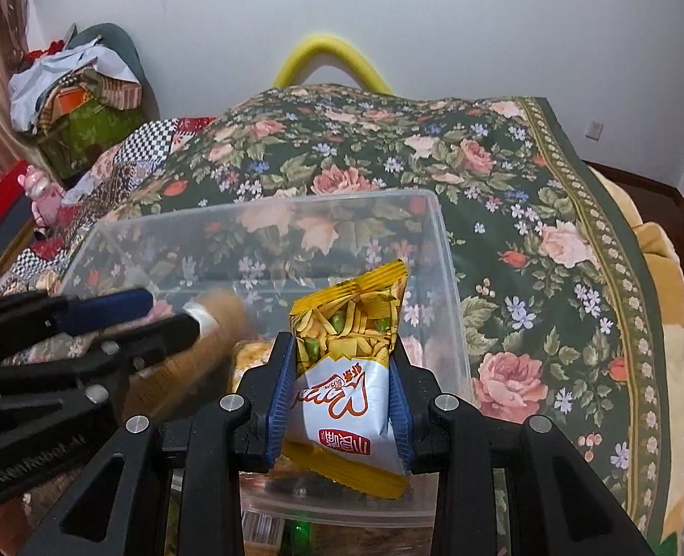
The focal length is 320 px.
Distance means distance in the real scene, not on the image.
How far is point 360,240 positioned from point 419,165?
172 millimetres

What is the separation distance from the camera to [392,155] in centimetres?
33.1

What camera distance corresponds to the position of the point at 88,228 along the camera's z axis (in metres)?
0.576

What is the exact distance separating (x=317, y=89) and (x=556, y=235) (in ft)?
1.680

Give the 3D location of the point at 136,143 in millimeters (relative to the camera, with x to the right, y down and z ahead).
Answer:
(-589, -381, 707)

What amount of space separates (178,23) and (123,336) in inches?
59.66

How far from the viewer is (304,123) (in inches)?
15.29

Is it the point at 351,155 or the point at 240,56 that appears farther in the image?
the point at 240,56

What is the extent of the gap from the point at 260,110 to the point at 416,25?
0.934 metres

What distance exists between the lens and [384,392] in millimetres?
93

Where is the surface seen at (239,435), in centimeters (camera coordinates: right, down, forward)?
(-2.5, 4.0, 6.9)

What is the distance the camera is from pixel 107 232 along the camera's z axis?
0.197 m

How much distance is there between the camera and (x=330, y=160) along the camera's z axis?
11.95 inches

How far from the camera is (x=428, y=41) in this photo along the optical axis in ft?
3.056

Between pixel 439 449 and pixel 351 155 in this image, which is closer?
pixel 439 449

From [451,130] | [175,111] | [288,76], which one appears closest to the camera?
[451,130]

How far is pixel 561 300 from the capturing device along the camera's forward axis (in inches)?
7.44
